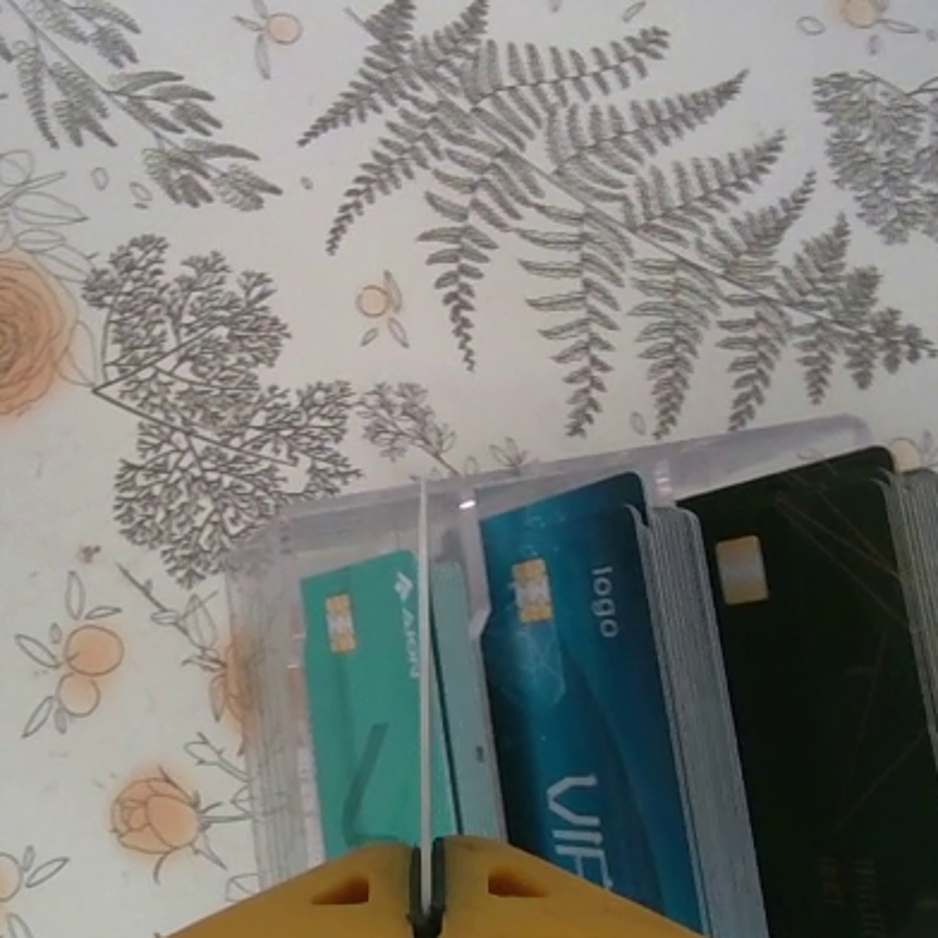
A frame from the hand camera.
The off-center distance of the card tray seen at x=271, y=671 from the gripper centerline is 34 mm left.
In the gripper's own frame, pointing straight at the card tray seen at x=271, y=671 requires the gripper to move down.
